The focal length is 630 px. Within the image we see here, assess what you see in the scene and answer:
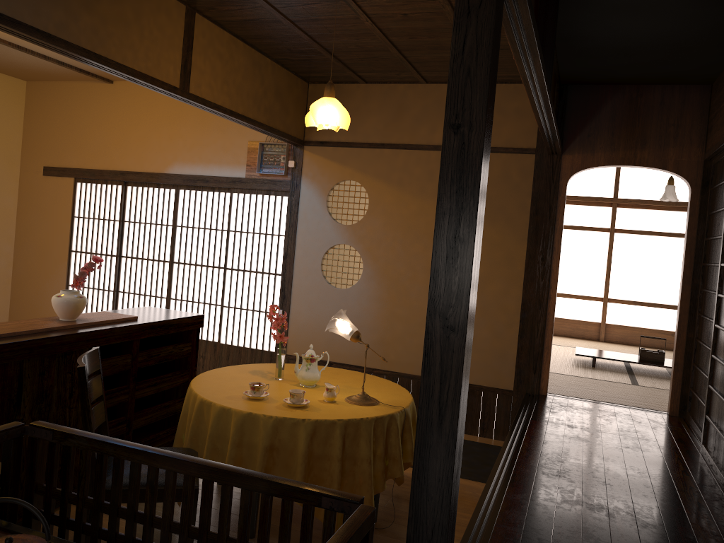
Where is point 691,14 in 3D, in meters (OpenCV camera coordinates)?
(1.85, -1.34, 3.52)

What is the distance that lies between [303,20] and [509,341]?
305 centimetres

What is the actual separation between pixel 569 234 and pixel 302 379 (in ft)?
34.8

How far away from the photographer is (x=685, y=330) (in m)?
4.87

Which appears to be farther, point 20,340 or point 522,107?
point 522,107

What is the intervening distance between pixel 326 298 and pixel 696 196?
10.6ft

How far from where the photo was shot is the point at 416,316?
18.3ft

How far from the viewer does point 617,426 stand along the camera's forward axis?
14.6ft

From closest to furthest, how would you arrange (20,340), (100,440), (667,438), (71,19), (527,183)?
(100,440), (20,340), (71,19), (667,438), (527,183)

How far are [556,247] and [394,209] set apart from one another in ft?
4.73

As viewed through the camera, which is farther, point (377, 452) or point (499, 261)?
point (499, 261)

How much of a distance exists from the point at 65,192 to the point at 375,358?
3.98 meters

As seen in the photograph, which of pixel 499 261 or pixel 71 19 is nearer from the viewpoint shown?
pixel 71 19

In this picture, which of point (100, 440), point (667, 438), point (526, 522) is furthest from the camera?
point (667, 438)

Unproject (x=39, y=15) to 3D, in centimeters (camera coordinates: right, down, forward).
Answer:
(-158, -116, 307)

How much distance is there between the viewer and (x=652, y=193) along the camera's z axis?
41.9 ft

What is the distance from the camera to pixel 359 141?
5.79 metres

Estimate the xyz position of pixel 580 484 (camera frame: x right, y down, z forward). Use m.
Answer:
(1.13, 1.19, 3.24)

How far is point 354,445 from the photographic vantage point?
10.4 ft

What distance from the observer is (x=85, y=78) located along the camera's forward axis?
6.74 meters

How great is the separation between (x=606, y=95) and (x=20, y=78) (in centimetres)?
618

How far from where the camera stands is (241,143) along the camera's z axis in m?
6.21

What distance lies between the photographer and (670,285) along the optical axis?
12582 mm
